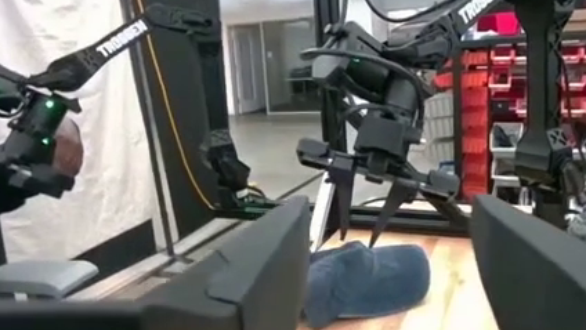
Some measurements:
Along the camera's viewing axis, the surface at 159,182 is 258.2 cm out.
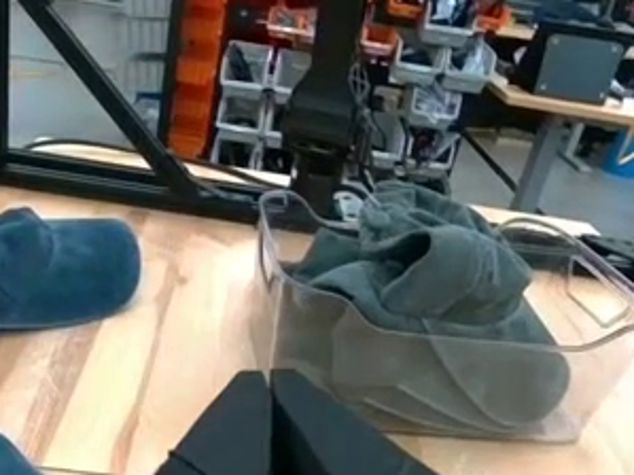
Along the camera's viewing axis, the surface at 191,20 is 252.0 cm out.
